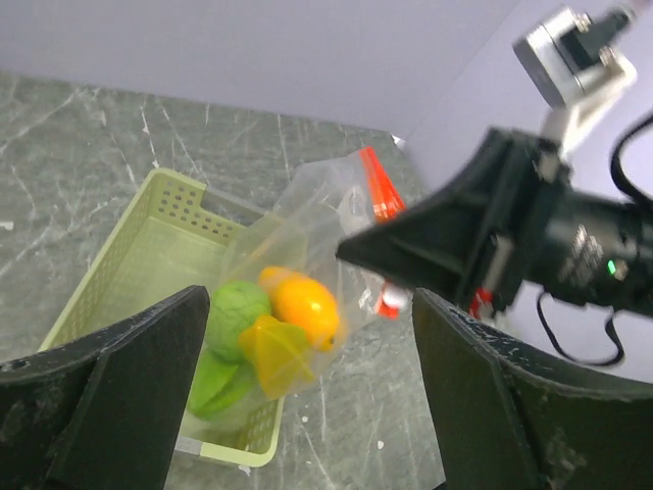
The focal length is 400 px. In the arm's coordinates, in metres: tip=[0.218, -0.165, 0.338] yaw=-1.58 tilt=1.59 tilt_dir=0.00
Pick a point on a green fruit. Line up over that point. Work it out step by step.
Green fruit: pixel (239, 301)
Where the gripper would land: (155, 473)
Offset right in the picture ~ 0.013 m
Offset up in the picture ~ 0.110 m
Picture right, in the arm's axes = (cos(yaw), sin(yaw)) = (cos(-1.58), sin(-1.58)) = (-0.009, -1.000)
Picture up, in the arm's axes = (-sin(yaw), cos(yaw)) = (1.000, -0.009)
Move = offset right * picture right + offset up * picture up = 0.013 * (-0.009, -1.000) + 0.110 * (1.000, -0.009) = (0.110, -0.014) m
Target = tip + move = (0.218, -0.165) + (0.110, -0.014) = (0.328, -0.179) m
Distance to move = sqrt(0.110**2 + (-0.014)**2) = 0.111 m
Lined up to begin with (within 0.02 m)? 0.111 >= 0.02, so no
